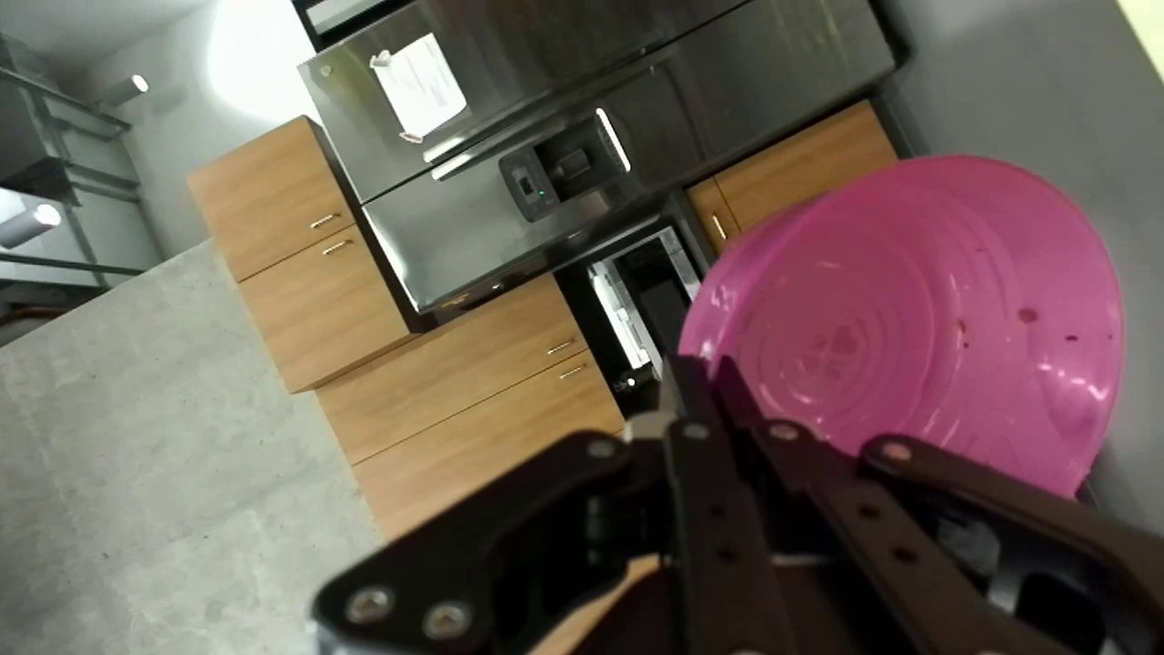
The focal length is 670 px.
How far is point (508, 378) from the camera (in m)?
2.503
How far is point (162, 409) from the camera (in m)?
3.021
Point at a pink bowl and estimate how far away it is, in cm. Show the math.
Position in the image: (909, 301)
Endpoints: (704, 282), (1123, 342)
Span in pixels = √((1123 - 704)² + (342 - 282)²) = 423 px
Actual span ≈ 11.4 cm
Depth = focal length × actual span / span in pixels = 670 × 11.4 / 423 = 18.1 cm
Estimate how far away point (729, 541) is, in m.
0.089
